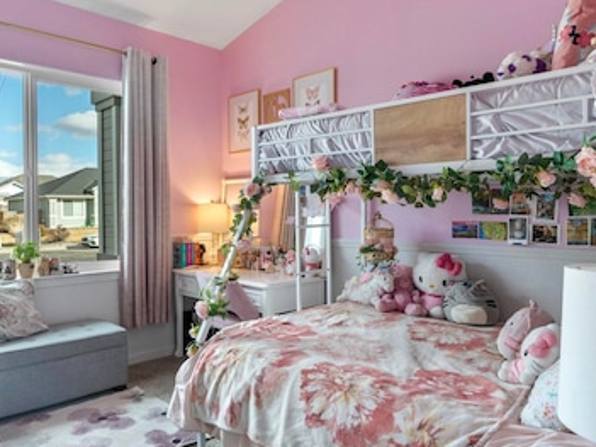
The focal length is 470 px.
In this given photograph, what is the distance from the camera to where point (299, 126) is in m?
2.80

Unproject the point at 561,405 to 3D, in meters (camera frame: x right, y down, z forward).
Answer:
(0.42, 0.29, 0.80)

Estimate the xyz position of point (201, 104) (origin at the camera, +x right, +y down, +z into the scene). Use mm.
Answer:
(-948, -1149, 4459)

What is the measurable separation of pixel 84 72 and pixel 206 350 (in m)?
2.56

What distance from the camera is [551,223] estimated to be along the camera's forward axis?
288 cm

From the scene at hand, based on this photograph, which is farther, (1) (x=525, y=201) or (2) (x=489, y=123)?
(1) (x=525, y=201)

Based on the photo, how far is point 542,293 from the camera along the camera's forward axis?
2888mm

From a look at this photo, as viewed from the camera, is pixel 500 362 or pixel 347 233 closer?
pixel 500 362

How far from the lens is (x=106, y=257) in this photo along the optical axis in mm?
3954

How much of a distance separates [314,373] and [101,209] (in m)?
2.76

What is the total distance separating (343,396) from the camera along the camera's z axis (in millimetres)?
1803

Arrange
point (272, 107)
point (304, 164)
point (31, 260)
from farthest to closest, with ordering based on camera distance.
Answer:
1. point (272, 107)
2. point (31, 260)
3. point (304, 164)

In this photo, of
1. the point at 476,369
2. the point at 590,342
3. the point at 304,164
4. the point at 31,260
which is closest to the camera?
the point at 590,342

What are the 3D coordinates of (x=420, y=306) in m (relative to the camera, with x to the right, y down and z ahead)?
(0.74, 0.51, 2.98)

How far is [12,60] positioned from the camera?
3.25m

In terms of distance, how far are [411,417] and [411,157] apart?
1197 millimetres

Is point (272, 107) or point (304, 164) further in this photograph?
point (272, 107)

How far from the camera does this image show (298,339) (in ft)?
7.77

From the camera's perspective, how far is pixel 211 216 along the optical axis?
4382 mm

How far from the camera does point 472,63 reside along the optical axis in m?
3.05

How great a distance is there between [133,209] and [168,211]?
331 mm

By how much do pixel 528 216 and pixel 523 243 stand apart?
0.17 m

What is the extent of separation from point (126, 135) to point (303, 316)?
214 centimetres
